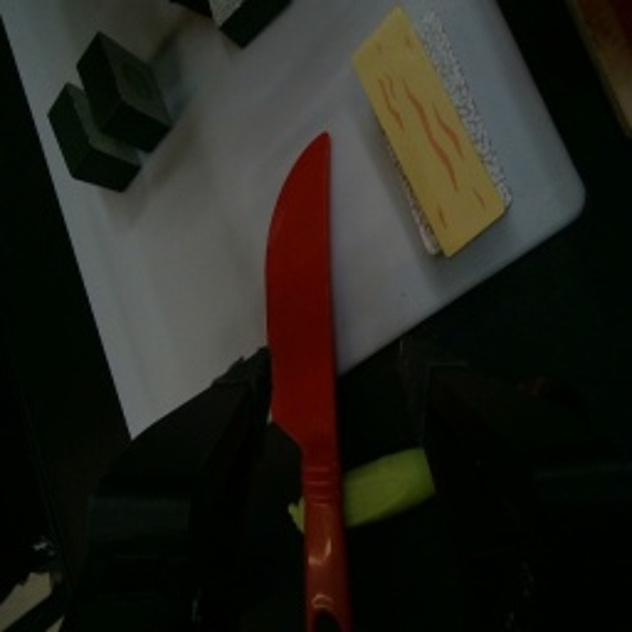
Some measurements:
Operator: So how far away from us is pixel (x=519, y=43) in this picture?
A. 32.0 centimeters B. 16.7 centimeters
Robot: B. 16.7 centimeters
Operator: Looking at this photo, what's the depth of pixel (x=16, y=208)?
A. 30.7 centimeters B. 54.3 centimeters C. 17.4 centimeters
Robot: A. 30.7 centimeters
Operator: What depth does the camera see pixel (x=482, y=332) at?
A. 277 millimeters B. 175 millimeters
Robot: B. 175 millimeters
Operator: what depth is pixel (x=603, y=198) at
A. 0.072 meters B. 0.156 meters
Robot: B. 0.156 meters
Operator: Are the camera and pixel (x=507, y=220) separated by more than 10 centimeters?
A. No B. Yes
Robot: B. Yes
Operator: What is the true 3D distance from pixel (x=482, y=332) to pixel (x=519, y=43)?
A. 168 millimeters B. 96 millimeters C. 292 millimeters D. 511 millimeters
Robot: B. 96 millimeters
